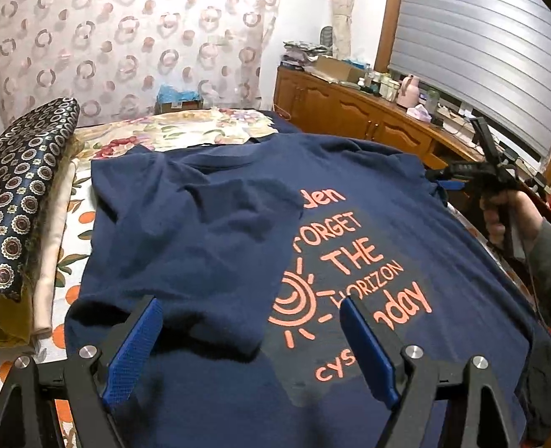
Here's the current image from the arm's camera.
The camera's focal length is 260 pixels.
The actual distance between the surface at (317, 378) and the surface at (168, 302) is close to 4.1in.
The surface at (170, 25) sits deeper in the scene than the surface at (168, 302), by 47.4in.
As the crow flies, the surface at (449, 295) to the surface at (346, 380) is 6.0in.
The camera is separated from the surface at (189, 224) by 8.3in.
